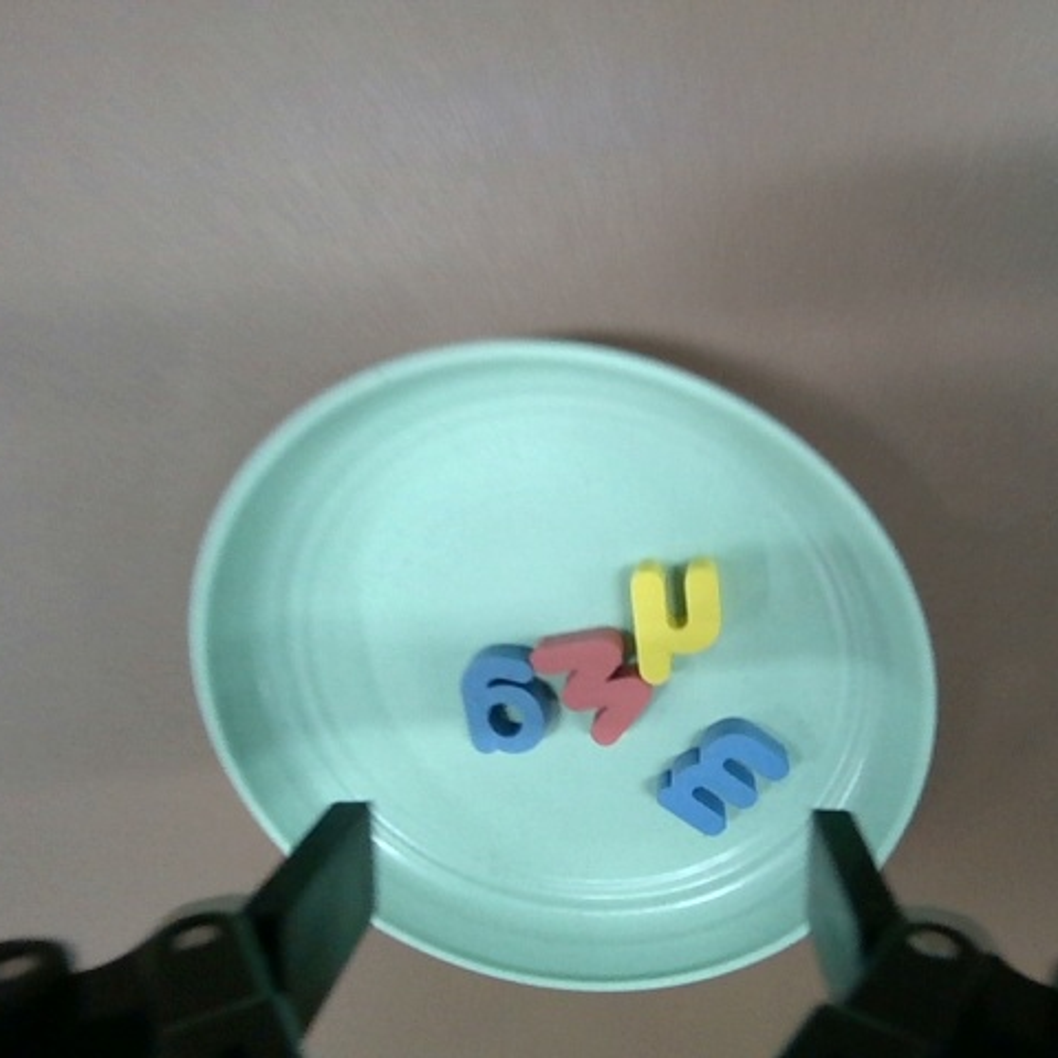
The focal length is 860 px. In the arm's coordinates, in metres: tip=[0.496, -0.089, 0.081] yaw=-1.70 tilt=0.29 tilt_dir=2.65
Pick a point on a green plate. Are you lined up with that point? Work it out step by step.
Green plate: pixel (470, 497)
Where the gripper would land: (637, 668)
Error right in the picture ≈ -0.045 m
Error up in the picture ≈ 0.047 m
Picture right, in the arm's axes = (cos(yaw), sin(yaw)) = (cos(-1.70), sin(-1.70)) = (-0.129, -0.992)
Picture up, in the arm's axes = (-sin(yaw), cos(yaw)) = (0.992, -0.129)
Move = error right × picture right + error up × picture up = -0.045 × (-0.129, -0.992) + 0.047 × (0.992, -0.129) = (0.052, 0.039) m
Target = tip + move = (0.496, -0.089) + (0.052, 0.039) = (0.548, -0.050) m
Distance to move = √(0.052² + 0.039²) = 0.065 m
Lined up (within 0.02 m)? 0.065 ≥ 0.02, so no
